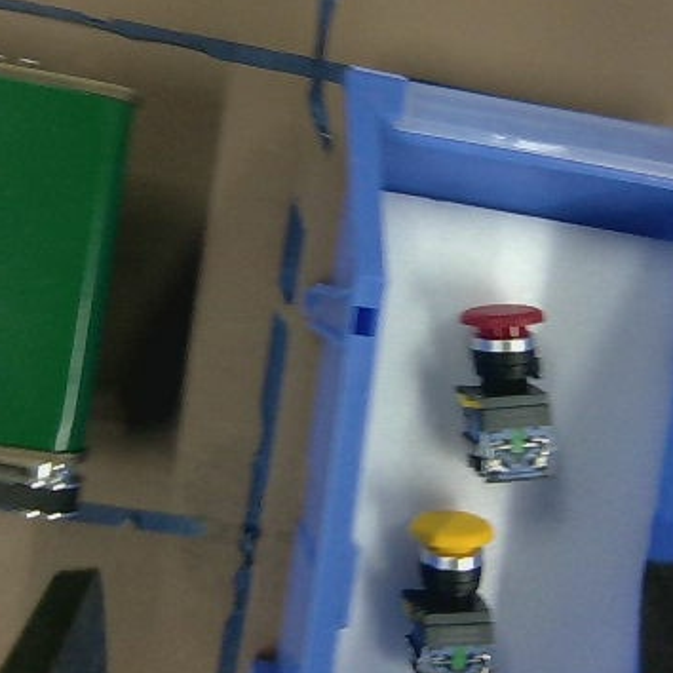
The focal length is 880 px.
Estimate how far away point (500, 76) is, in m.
0.46
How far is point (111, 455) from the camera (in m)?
0.44
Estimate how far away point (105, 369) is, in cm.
43.8
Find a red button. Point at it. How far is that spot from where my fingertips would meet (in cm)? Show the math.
Where the fingertips would meet: pixel (367, 586), depth: about 16.0 cm
Red button: pixel (499, 320), depth: about 39.8 cm
Ahead = object depth - fingertip depth = 39.8 - 16.0 = 23.8 cm
Right of the fingertips: about 7.7 cm
Down from the fingertips: about -3.4 cm
Distance = sqrt(ahead^2 + right^2 + down^2) = sqrt(23.8^2 + 7.7^2 + (-3.4)^2) = 25.2 cm
